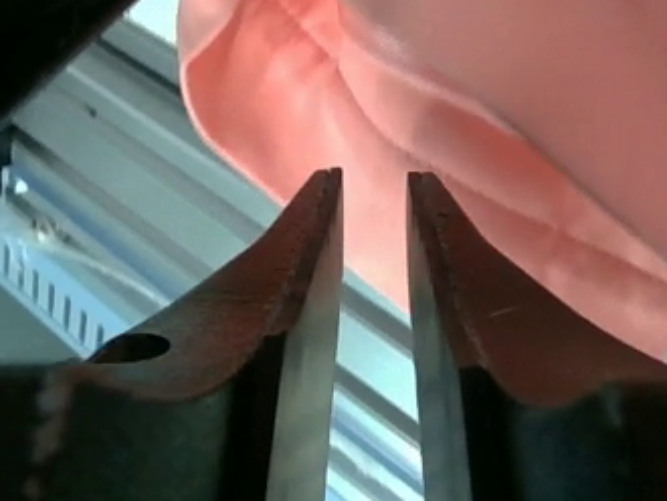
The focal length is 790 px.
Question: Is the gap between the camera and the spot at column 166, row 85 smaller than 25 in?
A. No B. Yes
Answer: B

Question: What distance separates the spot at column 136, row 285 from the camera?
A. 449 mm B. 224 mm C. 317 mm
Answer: C

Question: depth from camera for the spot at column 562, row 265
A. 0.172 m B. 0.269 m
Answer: A

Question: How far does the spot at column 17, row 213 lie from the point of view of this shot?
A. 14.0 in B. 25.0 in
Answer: A

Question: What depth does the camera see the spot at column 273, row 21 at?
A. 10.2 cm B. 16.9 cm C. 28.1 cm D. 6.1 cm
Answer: B

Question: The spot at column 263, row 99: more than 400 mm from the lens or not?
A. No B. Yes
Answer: A

